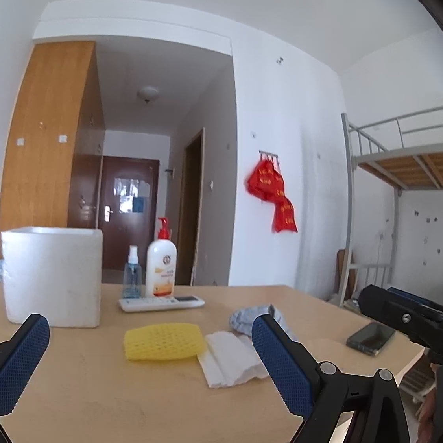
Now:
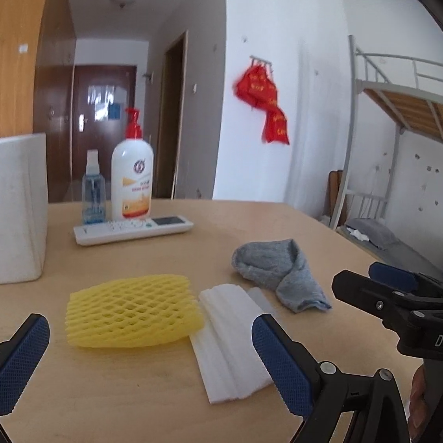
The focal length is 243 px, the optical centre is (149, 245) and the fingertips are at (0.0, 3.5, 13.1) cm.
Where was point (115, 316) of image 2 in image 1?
[154, 343]
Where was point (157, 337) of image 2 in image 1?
[177, 354]
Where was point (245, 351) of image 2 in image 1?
[231, 362]
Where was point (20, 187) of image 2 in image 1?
[96, 265]
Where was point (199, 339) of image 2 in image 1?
[203, 356]
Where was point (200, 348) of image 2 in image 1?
[203, 361]
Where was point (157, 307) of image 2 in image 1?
[178, 339]
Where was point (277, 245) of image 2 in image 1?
[261, 309]
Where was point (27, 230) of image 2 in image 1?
[96, 293]
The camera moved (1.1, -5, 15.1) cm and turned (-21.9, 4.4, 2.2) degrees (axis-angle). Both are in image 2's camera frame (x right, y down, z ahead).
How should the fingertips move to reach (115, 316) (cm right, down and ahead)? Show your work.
Match in image 1: (154, 343)
Lens distortion: too large to triangulate
Depth ≈ 17.8 cm
Right of the camera ≈ -2.6 cm
Down from the camera ≈ 5.4 cm
Offset = (right, down, depth) − fingertips = (-2.6, 5.4, 17.8) − (0.0, 3.5, 13.1) = (-2.6, 1.9, 4.7) cm
Between the fingers? no
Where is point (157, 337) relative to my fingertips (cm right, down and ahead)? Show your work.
Match in image 1: (177, 354)
Lens distortion: too large to triangulate
Depth ≈ 17.3 cm
Right of the camera ≈ 0.5 cm
Down from the camera ≈ 6.9 cm
Offset = (right, down, depth) − fingertips = (0.5, 6.9, 17.3) − (0.0, 3.5, 13.1) = (0.5, 3.4, 4.2) cm
Between the fingers? no
